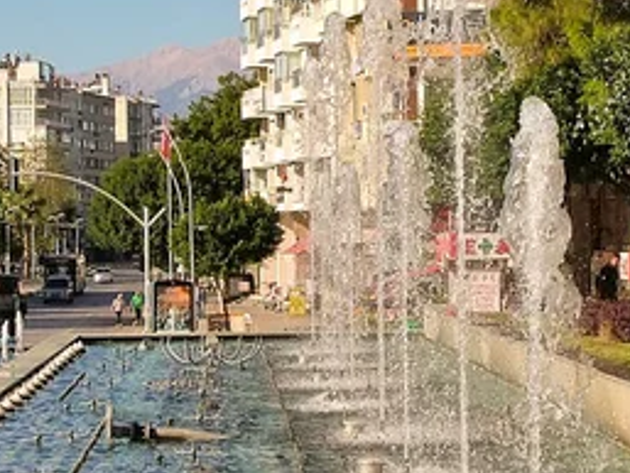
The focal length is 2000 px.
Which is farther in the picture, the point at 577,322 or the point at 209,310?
the point at 209,310

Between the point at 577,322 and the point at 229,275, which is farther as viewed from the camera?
the point at 229,275

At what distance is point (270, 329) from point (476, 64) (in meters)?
9.82

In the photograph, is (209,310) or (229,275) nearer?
(209,310)

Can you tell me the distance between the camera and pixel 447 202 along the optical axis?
6220cm

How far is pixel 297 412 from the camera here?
28.8 m

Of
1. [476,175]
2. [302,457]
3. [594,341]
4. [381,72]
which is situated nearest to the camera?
[302,457]

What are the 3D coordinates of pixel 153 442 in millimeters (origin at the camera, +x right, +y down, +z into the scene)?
(-2000, 2543, 24591)

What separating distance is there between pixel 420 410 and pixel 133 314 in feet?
121

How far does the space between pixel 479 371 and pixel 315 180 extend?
65.7 ft

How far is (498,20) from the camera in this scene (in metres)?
36.5

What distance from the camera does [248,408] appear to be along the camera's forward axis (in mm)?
29751

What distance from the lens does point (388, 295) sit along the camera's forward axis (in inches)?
2306

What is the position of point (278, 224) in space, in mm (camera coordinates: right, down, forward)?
(-1444, -477, 78578)

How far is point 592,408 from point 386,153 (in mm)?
22063

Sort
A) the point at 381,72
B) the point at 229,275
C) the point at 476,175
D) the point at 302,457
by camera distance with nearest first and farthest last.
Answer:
the point at 302,457, the point at 381,72, the point at 476,175, the point at 229,275

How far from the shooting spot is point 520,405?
30.1m

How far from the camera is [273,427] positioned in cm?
2668

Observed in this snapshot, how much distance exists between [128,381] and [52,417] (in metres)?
7.41

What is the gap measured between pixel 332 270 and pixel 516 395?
20.0 m

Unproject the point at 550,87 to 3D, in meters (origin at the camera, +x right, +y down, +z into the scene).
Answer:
(5.60, -3.55, 47.78)

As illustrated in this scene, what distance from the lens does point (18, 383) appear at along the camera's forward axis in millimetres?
33238

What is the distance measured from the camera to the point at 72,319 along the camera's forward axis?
73020 millimetres
